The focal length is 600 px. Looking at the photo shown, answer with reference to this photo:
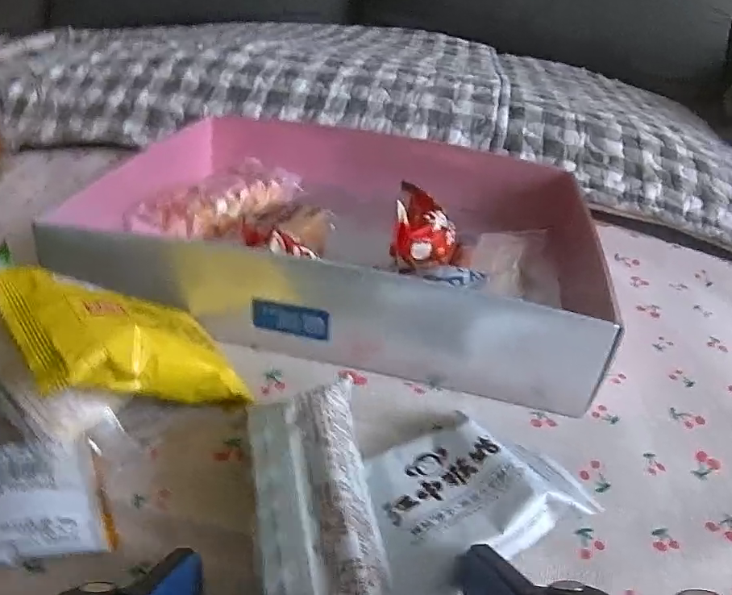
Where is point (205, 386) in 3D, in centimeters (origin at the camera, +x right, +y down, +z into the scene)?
(-5.5, 3.0, 20.0)

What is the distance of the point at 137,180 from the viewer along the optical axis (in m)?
0.325

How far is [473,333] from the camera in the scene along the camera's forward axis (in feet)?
0.729

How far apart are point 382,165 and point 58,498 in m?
0.300

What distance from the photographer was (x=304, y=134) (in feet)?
1.301

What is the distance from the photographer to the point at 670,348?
0.284 metres

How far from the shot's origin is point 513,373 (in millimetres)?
226

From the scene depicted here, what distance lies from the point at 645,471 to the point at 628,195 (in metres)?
0.246

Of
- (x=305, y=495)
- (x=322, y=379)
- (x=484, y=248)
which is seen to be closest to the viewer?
(x=305, y=495)

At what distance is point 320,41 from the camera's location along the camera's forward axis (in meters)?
0.656

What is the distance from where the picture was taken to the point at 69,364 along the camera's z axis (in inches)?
6.04

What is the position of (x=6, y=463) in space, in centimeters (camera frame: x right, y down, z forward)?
(-11.2, 4.7, 15.8)

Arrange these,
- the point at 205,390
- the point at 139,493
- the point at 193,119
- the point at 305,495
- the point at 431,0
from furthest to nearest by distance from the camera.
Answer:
the point at 431,0 → the point at 193,119 → the point at 205,390 → the point at 139,493 → the point at 305,495

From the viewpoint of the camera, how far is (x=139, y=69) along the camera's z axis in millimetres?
465

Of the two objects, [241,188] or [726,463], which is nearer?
[726,463]

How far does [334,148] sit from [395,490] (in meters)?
0.274

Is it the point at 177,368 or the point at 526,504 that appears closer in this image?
the point at 526,504

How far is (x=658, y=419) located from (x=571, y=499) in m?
0.087

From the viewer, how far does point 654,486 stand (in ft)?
0.650

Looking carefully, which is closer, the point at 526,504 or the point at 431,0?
the point at 526,504

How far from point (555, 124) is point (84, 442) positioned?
38.5cm

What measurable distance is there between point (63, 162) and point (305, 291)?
32.4 centimetres

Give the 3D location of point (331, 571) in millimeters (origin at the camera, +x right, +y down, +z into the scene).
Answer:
(-8, 62, 127)
